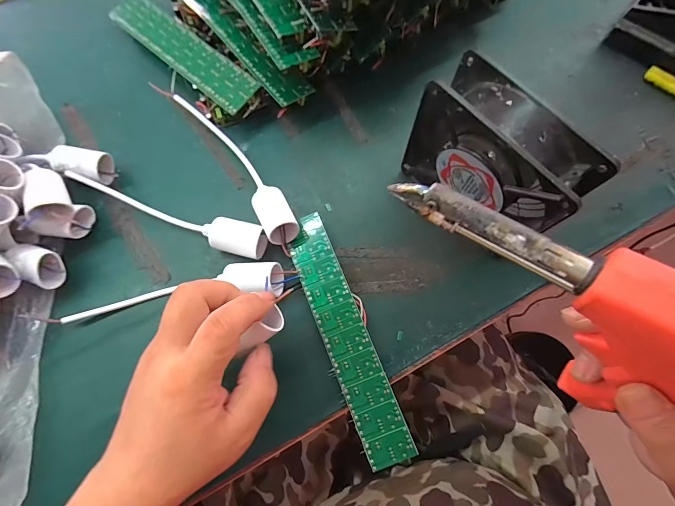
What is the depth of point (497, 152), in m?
0.247
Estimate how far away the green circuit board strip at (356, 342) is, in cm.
28.7
